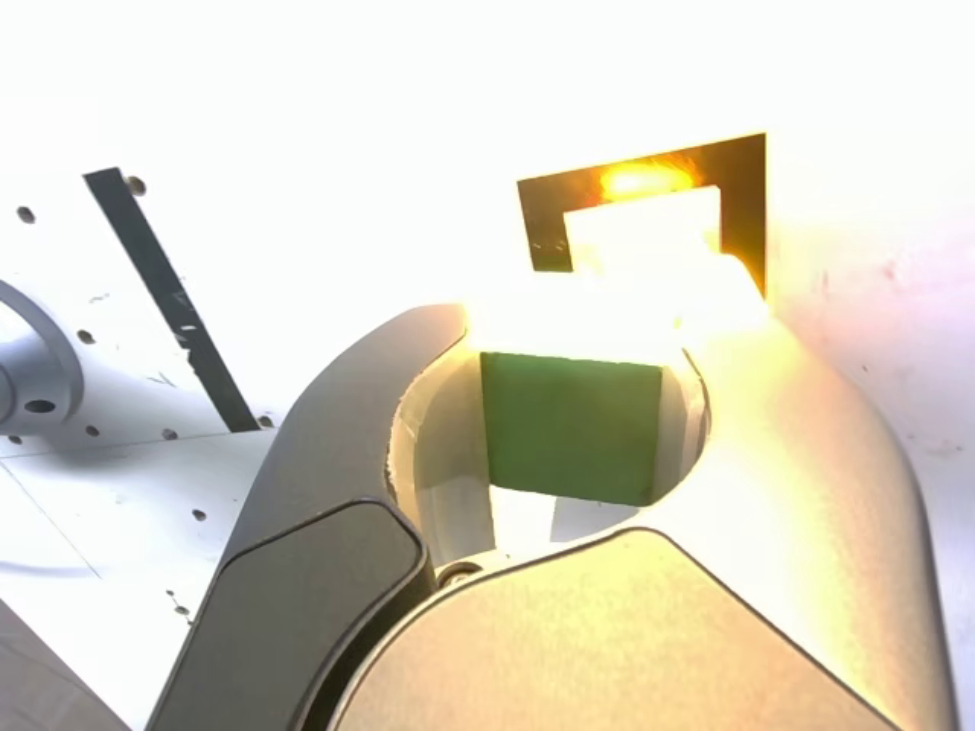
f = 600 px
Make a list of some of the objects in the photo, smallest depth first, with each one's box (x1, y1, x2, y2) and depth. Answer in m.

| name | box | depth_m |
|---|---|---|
| black strip | [518, 134, 766, 295] | 0.231 |
| black strip | [84, 168, 259, 433] | 0.269 |

